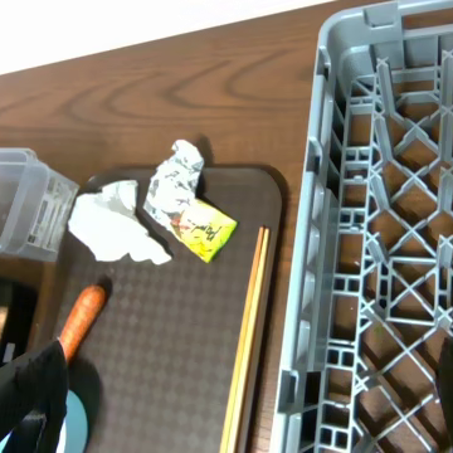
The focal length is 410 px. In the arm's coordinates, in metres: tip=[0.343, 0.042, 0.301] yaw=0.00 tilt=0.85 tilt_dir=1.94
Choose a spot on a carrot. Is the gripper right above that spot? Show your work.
Carrot: at (88, 306)
Spot straight below the gripper: (387, 373)
Error right in the image: about -0.328 m
Error up in the image: about 0.072 m
Image right, in the arm's axes = (cos(yaw), sin(yaw)) = (cos(0.00), sin(0.00)) = (1.000, 0.000)
Image up, in the arm's axes = (-sin(yaw), cos(yaw)) = (0.000, 1.000)
Move = error right * image right + error up * image up = -0.328 * (1.000, 0.000) + 0.072 * (0.000, 1.000) = (-0.328, 0.072) m
Target = tip + move = (0.343, 0.042) + (-0.328, 0.072) = (0.015, 0.114) m
Length of the move = sqrt((-0.328)^2 + 0.072^2) = 0.336 m
Lined up (within 0.02 m)? 0.336 >= 0.02, so no
